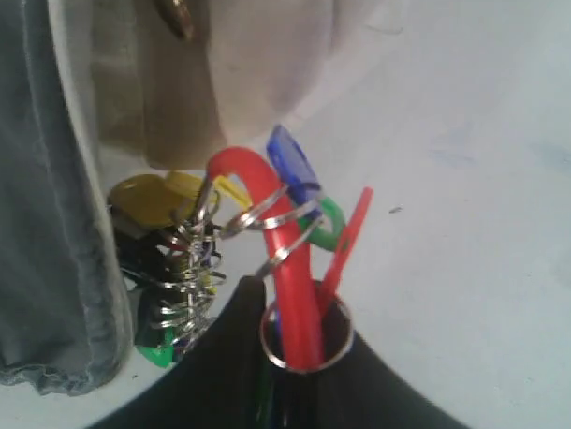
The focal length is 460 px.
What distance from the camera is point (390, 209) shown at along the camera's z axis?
0.279 metres

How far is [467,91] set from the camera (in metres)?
0.274

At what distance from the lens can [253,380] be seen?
7.4 cm

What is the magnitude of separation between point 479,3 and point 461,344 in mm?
208

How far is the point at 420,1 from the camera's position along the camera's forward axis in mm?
263

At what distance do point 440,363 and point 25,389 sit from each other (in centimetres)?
23.8

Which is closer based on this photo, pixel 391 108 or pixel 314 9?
pixel 314 9

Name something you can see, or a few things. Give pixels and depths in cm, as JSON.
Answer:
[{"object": "red tag", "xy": [290, 269], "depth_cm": 9.3}]

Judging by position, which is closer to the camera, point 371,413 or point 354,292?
point 371,413

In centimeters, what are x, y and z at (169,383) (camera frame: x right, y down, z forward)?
(-1.8, 2.6, 7.3)

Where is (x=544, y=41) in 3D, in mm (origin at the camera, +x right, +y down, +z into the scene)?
(155, -104, 275)

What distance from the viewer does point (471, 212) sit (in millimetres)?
286

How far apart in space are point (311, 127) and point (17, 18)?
166 millimetres

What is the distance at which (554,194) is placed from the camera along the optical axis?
0.952ft

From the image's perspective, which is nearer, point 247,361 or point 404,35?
point 247,361

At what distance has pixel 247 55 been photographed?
5.23 inches

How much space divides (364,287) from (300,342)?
8.07 inches

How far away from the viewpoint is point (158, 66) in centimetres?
14.4
